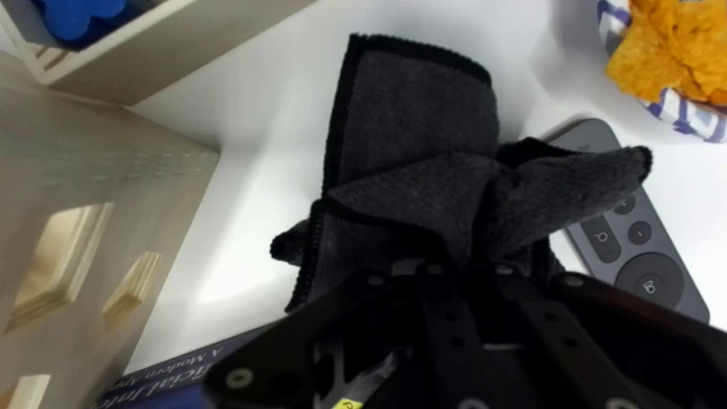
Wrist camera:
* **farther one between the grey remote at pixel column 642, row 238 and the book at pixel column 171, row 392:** the grey remote
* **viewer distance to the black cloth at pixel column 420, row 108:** 6.2 inches
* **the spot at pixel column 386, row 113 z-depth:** 6.2 inches
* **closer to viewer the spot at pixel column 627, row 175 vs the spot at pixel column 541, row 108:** the spot at pixel column 627, row 175
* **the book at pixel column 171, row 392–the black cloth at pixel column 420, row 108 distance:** 6.8 inches
